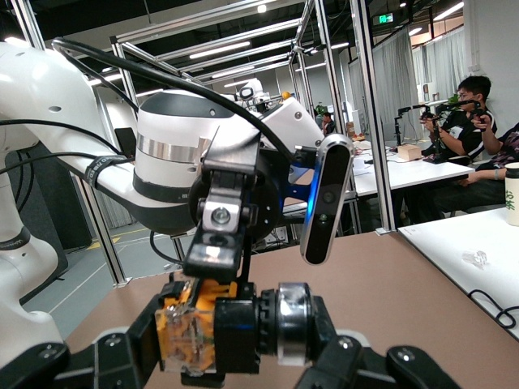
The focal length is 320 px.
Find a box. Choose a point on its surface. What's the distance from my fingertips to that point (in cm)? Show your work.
Where the fingertips would meet: at (240, 309), depth ≈ 16.4 cm
Box: at (408, 151), depth ≈ 250.5 cm
Forward = object depth − fingertip depth = 250.5 − 16.4 = 234.1 cm
Right of the fingertips ≈ 118.8 cm
Down from the fingertips ≈ -41.2 cm
Total distance = √(forward² + right² + down²) = √(234.1² + 118.8² + (-41.2)²) = 265.7 cm
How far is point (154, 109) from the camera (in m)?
0.275
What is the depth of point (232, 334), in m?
0.125
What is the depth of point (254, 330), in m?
0.124
